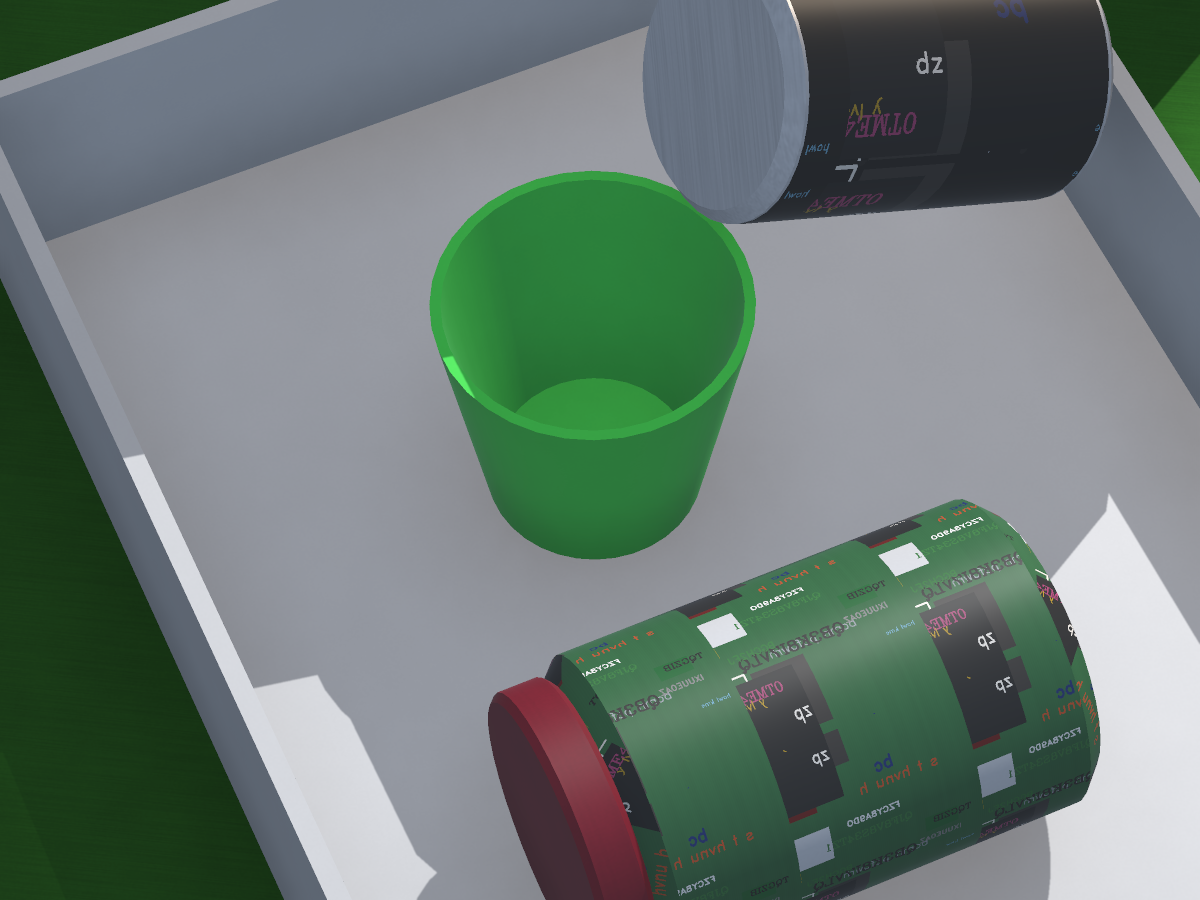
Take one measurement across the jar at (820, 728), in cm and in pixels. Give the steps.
True size ≈ 15.6 cm
Endpoints: (522, 845), (1073, 630)
Apparent size = sqrt((1073 - 522)^2 + (845 - 630)^2) = 591 px
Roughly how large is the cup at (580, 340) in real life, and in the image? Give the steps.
True size ≈ 10.5 cm
Endpoints: (517, 531), (635, 176)
Apparent size = sqrt((635 - 517)^2 + (531 - 176)^2) = 374 px
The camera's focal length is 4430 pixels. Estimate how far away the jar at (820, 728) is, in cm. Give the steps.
Distance from the camera = focal length * true size / apparent size = 4430 * 15.6 / 591 = 116.9 cm
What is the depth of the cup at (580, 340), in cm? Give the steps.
Distance from the camera = focal length * true size / apparent size = 4430 * 10.5 / 374 = 124.4 cm
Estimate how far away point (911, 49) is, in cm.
116.3
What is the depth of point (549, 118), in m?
1.313
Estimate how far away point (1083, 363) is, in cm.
126.5
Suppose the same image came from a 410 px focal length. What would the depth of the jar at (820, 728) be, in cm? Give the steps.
Distance from the camera = focal length * true size / apparent size = 410 * 15.6 / 591 = 10.8 cm
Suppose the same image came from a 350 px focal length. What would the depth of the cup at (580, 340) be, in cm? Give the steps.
Distance from the camera = focal length * true size / apparent size = 350 * 10.5 / 374 = 9.8 cm
